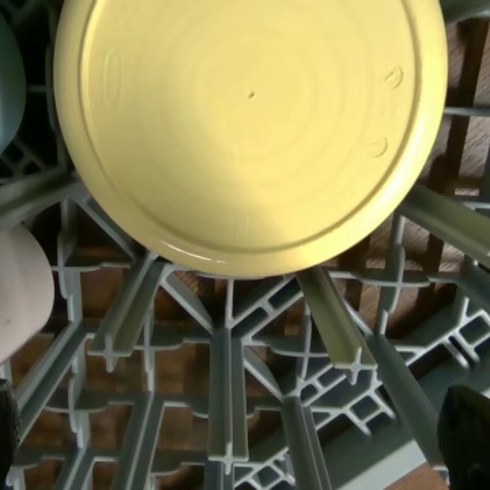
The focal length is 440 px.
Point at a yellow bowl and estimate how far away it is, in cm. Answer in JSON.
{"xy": [249, 108], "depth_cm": 10.9}
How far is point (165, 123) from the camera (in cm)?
11.0
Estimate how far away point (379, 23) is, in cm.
10.3
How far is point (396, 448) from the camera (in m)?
0.222
